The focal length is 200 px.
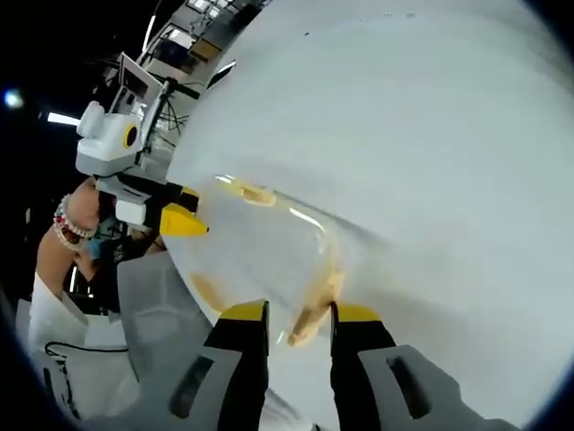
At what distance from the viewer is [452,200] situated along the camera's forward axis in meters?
0.12

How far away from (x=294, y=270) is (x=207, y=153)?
1.121 ft

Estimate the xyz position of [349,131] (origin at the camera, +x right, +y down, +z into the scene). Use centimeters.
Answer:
(6.7, -9.2, 19.6)

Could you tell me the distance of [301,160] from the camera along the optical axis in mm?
230

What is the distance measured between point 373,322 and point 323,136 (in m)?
0.20

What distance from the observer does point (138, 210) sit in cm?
15.0

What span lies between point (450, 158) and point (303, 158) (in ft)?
0.53

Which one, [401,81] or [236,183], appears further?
[236,183]

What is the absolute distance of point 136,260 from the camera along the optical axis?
0.43m

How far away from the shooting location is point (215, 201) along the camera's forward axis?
1.114ft

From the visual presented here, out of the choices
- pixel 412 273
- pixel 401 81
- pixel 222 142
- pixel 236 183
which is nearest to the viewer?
pixel 412 273

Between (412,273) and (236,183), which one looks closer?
(412,273)

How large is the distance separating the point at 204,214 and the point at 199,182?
3.51 inches

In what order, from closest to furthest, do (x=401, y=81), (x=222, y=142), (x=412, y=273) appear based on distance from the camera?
(x=412, y=273) → (x=401, y=81) → (x=222, y=142)

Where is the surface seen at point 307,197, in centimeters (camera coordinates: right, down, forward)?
(2.2, -2.0, 21.6)

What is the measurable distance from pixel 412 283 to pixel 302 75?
32.2cm

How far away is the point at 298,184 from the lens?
0.745 ft

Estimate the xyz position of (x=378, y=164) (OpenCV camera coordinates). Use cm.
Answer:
(8.7, -4.9, 17.1)

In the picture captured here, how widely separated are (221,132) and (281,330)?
0.39m

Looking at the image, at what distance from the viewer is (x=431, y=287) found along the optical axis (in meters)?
0.12

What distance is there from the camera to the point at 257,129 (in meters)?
0.30

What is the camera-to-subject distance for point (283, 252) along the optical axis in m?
0.22

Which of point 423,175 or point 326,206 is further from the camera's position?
point 326,206
